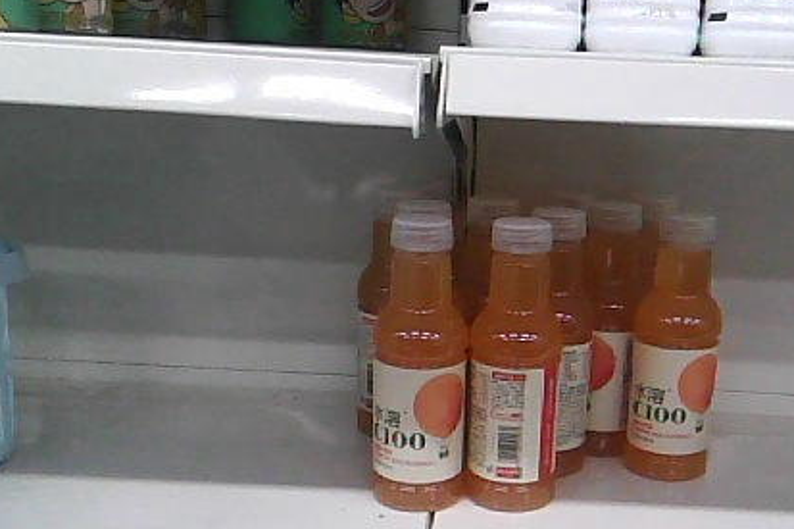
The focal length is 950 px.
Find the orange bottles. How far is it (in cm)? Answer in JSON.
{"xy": [523, 360], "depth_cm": 61.9}
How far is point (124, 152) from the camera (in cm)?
80.4
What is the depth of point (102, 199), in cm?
81.8
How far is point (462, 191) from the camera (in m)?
0.81
